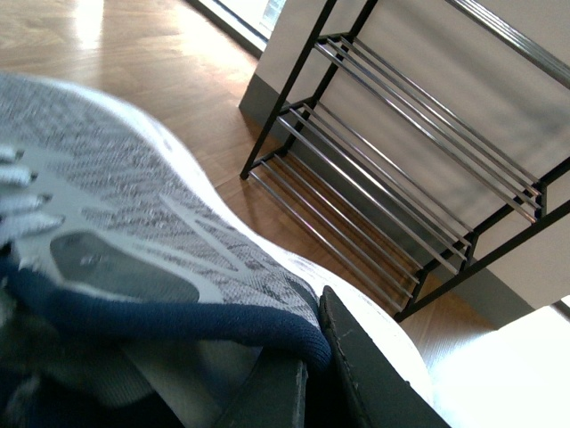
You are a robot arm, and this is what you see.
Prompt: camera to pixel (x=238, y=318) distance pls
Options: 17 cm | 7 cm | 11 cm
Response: 7 cm

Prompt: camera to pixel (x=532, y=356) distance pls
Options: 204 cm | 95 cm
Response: 95 cm

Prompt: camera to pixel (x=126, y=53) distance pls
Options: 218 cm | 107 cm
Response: 107 cm

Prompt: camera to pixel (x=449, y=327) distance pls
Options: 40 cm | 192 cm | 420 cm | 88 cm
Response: 88 cm

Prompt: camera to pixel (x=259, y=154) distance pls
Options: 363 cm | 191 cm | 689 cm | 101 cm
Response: 101 cm

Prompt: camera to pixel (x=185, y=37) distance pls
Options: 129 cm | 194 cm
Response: 129 cm

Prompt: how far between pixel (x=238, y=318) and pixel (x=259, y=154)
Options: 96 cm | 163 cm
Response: 96 cm

